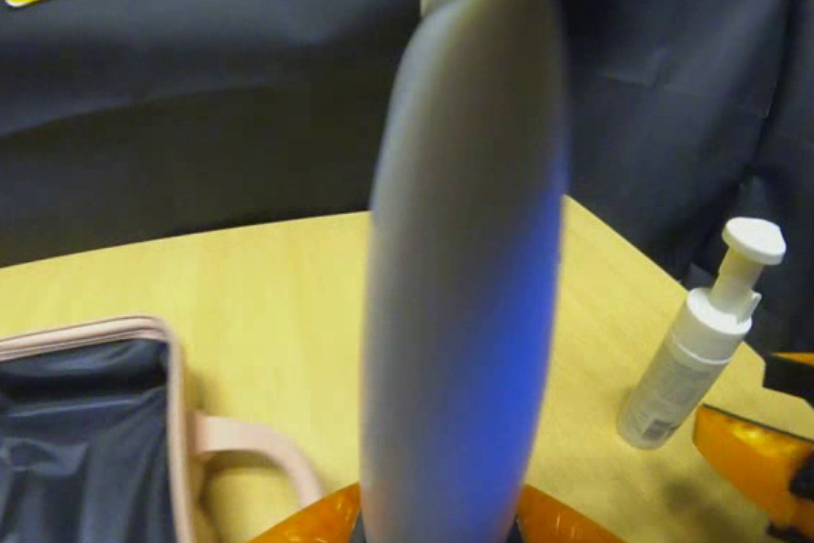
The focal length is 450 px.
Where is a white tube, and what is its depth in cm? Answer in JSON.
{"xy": [469, 188], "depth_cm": 5.8}
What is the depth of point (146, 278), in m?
0.384
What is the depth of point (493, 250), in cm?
6.1
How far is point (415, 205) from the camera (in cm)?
6.1
